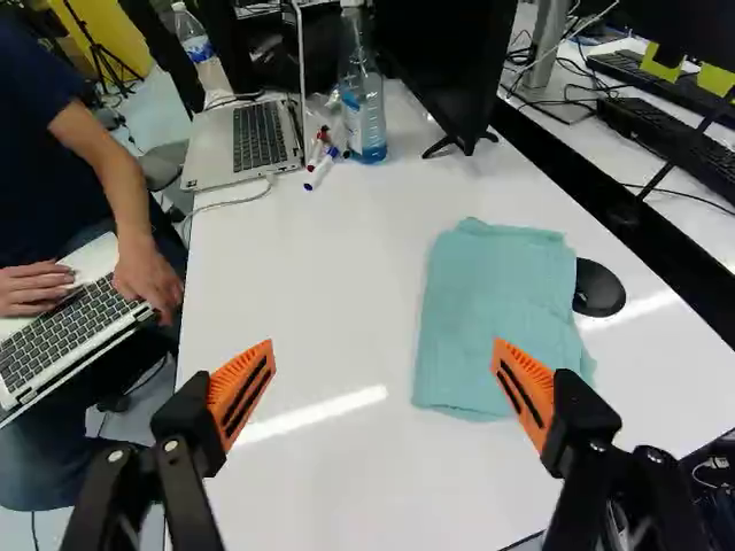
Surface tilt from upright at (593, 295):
89°
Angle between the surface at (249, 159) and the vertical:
89°
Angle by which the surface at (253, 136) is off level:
1°
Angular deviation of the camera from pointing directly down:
36°
